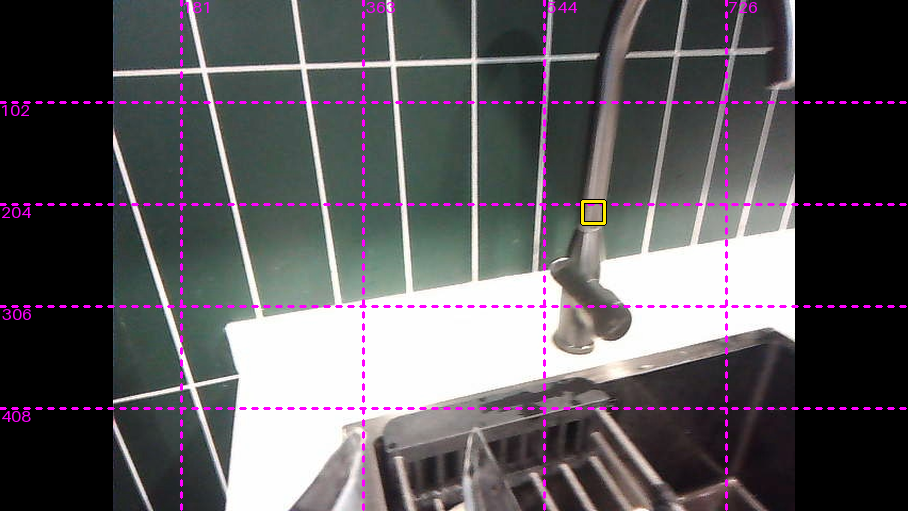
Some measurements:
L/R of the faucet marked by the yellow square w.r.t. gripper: right
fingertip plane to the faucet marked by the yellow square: 36.4 cm
